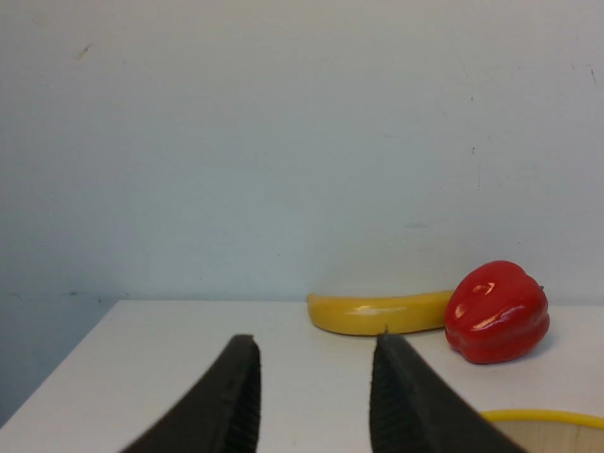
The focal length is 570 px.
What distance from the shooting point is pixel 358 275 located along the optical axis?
606mm

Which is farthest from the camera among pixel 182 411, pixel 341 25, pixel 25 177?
pixel 25 177

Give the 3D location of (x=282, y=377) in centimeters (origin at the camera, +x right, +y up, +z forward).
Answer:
(-1.7, -13.0, 48.8)

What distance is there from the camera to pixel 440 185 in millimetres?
558

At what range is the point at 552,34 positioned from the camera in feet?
1.63

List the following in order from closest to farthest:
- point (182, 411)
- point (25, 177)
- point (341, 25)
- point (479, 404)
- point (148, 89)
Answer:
point (182, 411) → point (479, 404) → point (341, 25) → point (148, 89) → point (25, 177)

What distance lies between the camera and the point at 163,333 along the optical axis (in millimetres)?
570

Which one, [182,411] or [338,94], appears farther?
[338,94]

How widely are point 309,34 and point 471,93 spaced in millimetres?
158

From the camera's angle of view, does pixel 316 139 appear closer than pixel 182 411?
No

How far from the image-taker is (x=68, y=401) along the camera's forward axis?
47.2cm

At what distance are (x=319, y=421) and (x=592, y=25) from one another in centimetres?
40.2

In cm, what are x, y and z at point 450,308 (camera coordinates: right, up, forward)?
(13.1, -7.3, 50.3)

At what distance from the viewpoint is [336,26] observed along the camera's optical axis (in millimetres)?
521

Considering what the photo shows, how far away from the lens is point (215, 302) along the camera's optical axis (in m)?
0.63

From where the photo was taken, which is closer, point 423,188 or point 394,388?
point 394,388

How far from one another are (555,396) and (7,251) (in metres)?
0.58

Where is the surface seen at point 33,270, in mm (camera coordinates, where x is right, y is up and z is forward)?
(-310, -51, 660)

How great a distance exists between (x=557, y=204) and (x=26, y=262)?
0.58 metres

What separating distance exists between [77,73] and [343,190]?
290 mm

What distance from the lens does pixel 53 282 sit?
0.66m

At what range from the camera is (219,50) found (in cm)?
54.4

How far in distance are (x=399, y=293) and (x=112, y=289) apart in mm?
326
